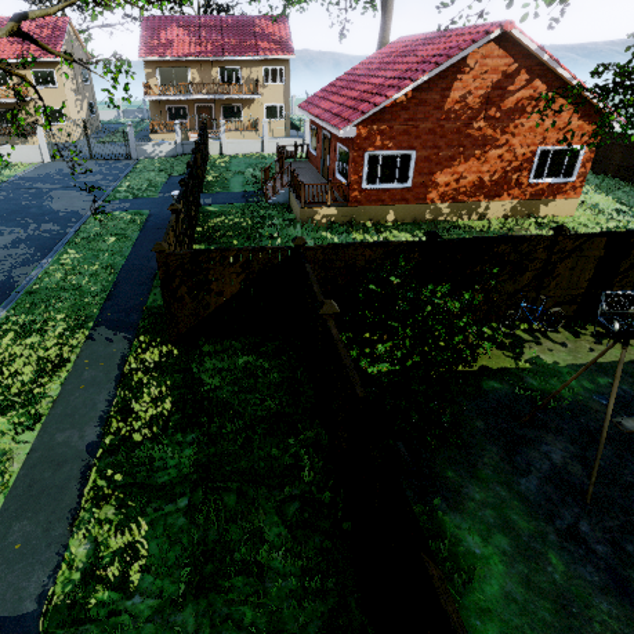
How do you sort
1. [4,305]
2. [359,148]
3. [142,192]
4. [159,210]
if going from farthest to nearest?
1. [142,192]
2. [159,210]
3. [359,148]
4. [4,305]

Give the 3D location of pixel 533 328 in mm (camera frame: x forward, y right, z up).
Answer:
(11663, 5341, -277)

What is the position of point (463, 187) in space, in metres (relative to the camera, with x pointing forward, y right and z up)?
(18.87, 5.88, 5.31)

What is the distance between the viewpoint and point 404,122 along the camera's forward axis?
1712 centimetres

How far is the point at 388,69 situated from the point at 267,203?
7.65 metres

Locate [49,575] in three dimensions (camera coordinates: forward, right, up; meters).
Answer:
(5.59, -3.63, -3.49)

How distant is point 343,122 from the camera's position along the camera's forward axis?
54.5ft

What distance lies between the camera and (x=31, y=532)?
20.0ft

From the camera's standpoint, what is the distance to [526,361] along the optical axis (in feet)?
34.0

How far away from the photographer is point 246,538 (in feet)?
20.2

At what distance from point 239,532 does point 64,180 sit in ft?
88.4

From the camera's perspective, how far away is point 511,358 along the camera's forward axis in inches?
408

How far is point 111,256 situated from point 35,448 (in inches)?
372

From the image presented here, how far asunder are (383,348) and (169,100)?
4000cm

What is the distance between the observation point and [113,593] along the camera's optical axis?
5.45 m

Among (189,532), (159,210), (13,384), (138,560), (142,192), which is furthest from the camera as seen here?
(142,192)

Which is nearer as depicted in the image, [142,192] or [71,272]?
[71,272]

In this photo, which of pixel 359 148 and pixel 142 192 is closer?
pixel 359 148

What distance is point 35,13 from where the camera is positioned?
6.67 metres

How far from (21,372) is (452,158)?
16.6 meters

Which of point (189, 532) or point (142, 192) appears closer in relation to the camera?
point (189, 532)

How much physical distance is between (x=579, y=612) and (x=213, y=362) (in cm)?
708

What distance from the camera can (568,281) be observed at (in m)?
11.5
